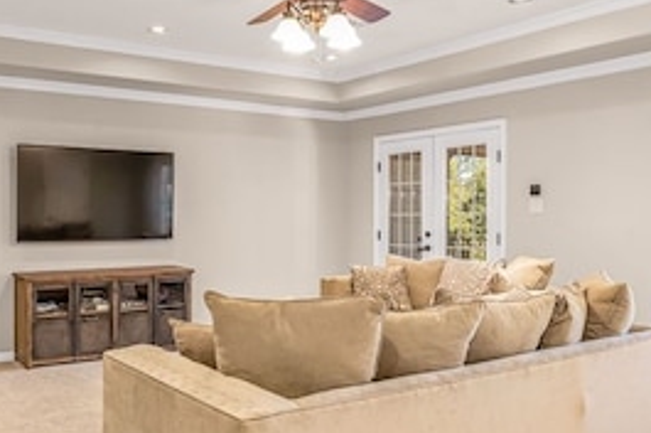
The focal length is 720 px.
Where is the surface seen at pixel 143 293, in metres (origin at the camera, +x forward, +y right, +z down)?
(6.16, -1.61, 0.68)

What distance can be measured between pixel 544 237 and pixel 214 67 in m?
3.12

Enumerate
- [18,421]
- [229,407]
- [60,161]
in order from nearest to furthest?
[229,407]
[18,421]
[60,161]

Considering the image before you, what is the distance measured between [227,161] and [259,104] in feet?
2.21

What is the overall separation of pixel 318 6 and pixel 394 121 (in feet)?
12.9

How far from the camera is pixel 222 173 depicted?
23.3 feet

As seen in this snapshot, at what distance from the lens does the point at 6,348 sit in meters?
5.78

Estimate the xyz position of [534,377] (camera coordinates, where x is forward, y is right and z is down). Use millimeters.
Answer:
(2662, 741, 584)

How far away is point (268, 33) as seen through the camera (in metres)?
5.51

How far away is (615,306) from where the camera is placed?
3228 mm

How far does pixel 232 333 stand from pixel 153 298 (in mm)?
4063

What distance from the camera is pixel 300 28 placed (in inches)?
144

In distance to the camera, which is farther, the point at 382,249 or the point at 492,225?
the point at 382,249

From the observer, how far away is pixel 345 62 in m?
6.66

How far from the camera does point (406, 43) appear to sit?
5.96m

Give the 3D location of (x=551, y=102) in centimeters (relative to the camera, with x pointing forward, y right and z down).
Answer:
(596, 177, -90)

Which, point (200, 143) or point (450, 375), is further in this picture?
point (200, 143)

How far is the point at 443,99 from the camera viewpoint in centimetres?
685

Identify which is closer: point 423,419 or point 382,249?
point 423,419

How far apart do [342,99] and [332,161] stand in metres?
0.94

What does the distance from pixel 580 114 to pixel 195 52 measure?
3109 millimetres

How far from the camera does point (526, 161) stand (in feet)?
20.1

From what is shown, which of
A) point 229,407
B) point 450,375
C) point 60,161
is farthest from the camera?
point 60,161
